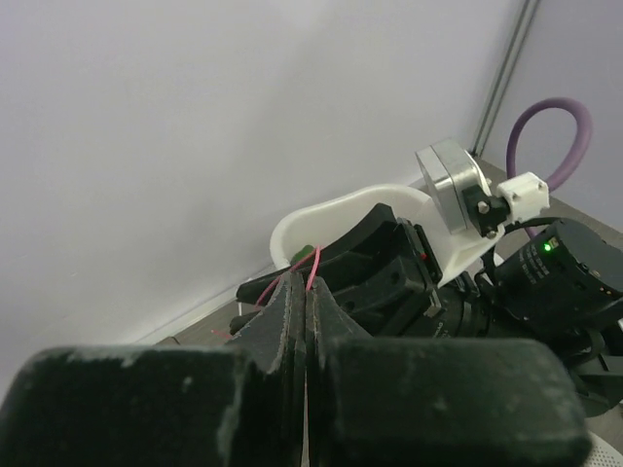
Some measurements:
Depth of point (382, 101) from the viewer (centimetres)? 68.2 cm.
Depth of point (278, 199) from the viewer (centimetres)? 66.0 cm.
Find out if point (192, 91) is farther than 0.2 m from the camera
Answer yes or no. Yes.
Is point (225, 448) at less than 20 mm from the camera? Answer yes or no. No.
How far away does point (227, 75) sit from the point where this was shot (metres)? 0.472 m.
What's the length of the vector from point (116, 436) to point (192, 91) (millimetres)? 481 mm.
